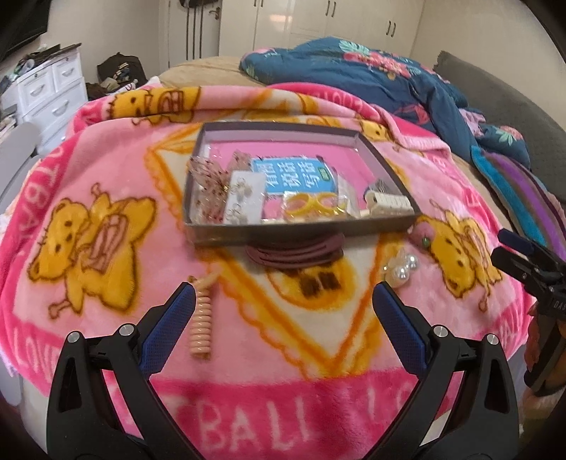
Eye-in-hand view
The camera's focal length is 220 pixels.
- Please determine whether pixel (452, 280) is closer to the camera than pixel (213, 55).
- Yes
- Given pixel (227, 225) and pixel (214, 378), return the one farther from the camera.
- Pixel (227, 225)
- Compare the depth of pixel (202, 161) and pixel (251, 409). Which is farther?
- Pixel (202, 161)
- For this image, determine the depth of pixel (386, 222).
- 25.2 cm
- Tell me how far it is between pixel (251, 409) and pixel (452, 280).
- 29.8 cm
